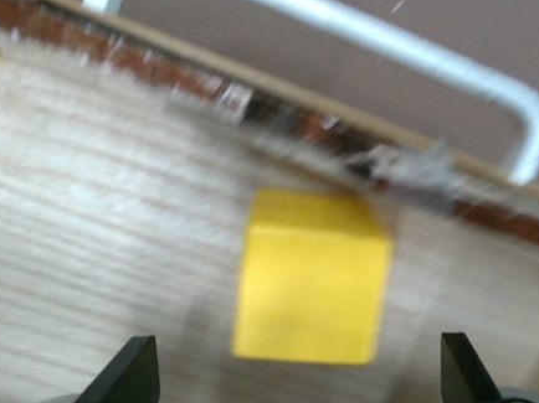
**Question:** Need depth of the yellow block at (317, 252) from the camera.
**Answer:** 14.2 centimetres

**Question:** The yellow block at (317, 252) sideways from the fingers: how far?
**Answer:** 0.6 centimetres to the right

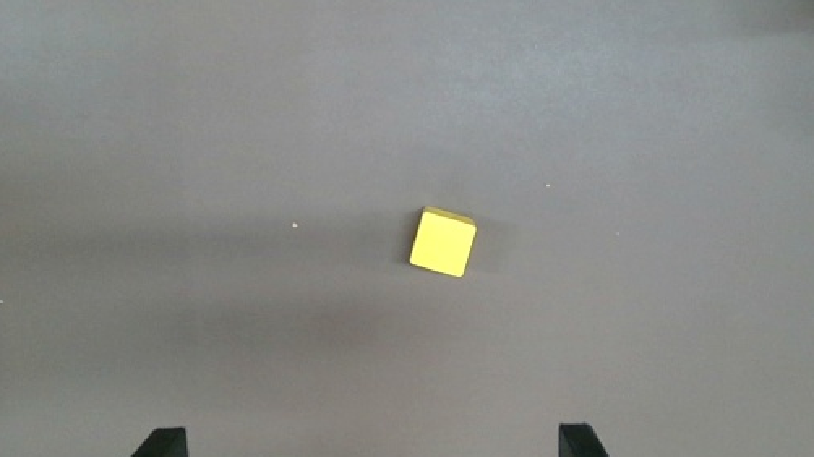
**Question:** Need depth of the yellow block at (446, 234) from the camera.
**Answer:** 55.7 centimetres

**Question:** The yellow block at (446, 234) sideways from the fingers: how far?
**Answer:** 4.2 centimetres to the right

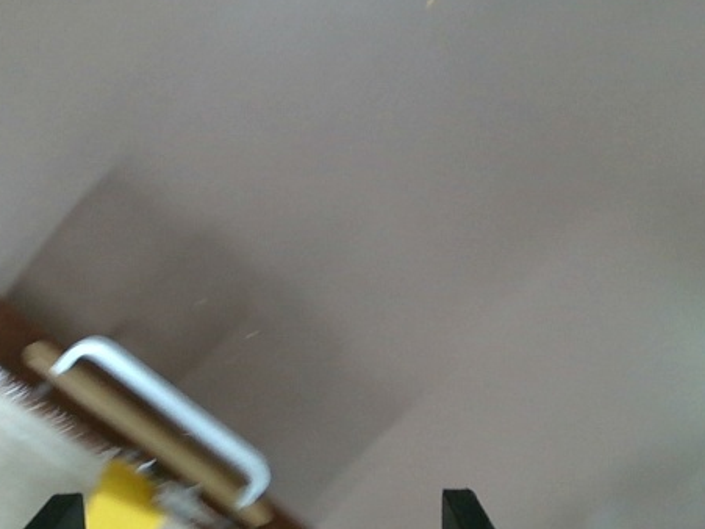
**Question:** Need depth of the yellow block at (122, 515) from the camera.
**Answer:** 38.8 centimetres

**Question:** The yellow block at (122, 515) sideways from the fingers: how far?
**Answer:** 10.5 centimetres to the left

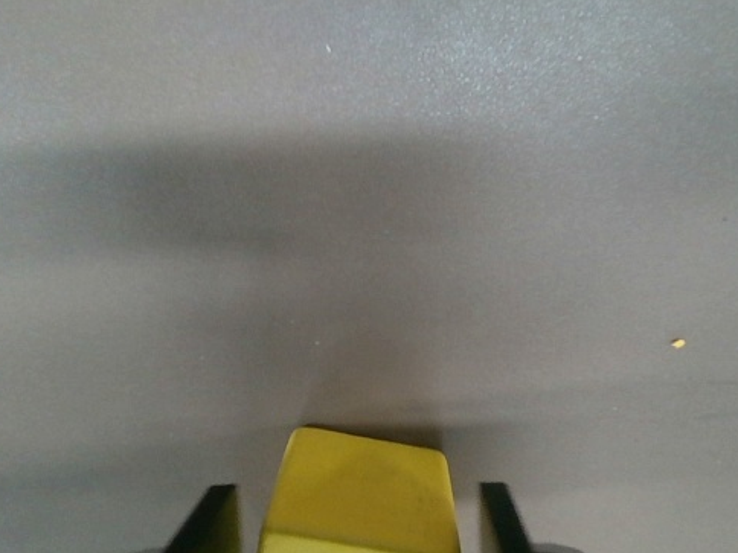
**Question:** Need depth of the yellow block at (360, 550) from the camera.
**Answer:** 13.5 centimetres

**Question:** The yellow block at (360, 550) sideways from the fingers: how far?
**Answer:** 0.2 centimetres to the right

